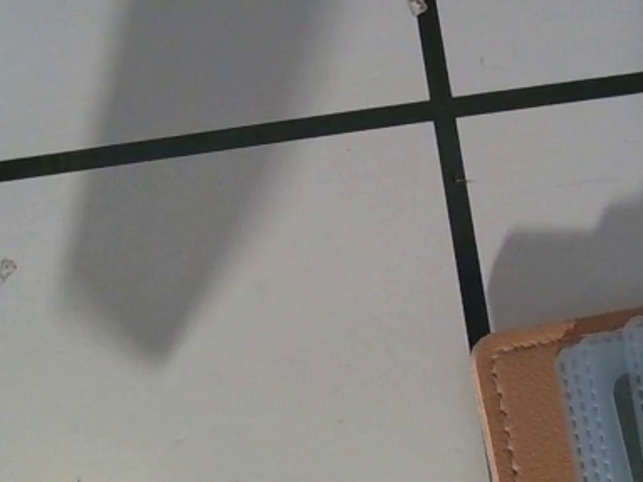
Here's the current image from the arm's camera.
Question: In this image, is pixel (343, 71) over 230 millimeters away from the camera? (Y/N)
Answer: N

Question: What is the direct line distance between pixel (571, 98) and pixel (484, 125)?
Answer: 16 millimeters

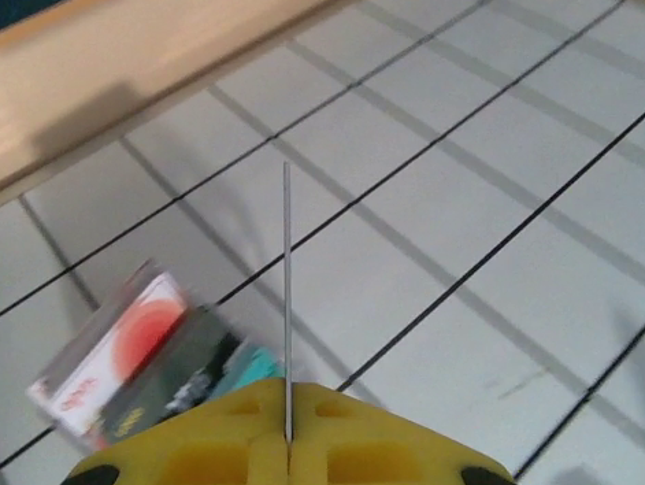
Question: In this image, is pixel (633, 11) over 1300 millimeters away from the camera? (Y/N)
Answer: N

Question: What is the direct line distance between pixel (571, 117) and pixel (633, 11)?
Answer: 181 millimeters

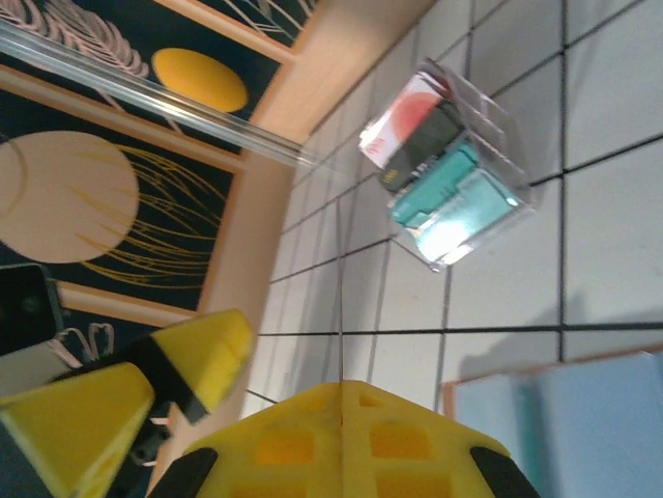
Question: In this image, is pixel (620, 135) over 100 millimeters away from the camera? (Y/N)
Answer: Y

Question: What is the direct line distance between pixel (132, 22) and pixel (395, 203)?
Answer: 609 millimeters

